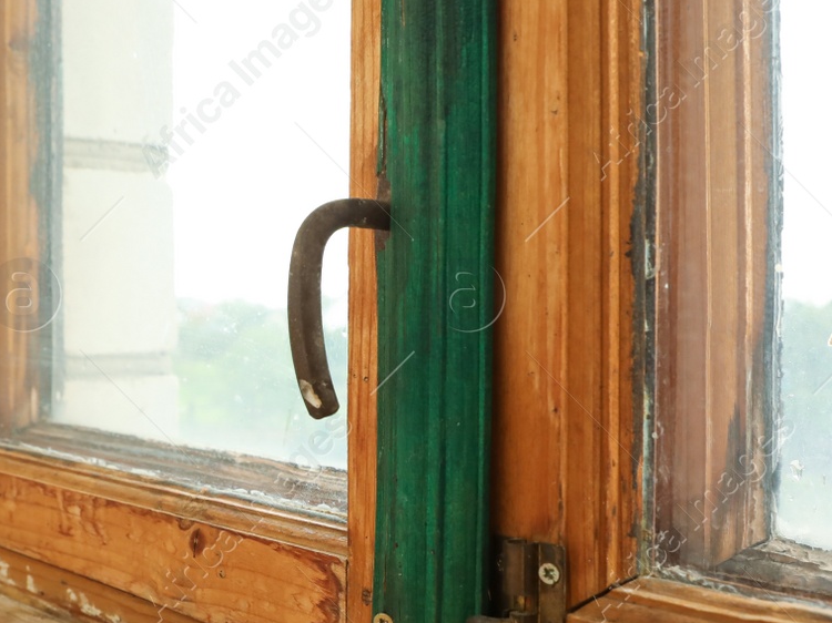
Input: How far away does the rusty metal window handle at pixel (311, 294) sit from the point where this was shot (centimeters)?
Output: 56.2 cm from the camera.
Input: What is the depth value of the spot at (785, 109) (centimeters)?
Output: I'd say 52.9 cm.
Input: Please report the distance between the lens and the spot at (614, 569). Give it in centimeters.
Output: It's about 53.7 cm away.
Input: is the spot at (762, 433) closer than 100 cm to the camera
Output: yep
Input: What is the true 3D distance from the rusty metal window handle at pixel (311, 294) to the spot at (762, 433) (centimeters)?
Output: Looks like 17.8 cm.
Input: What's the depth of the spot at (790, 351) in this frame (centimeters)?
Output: It's about 53.2 cm away.
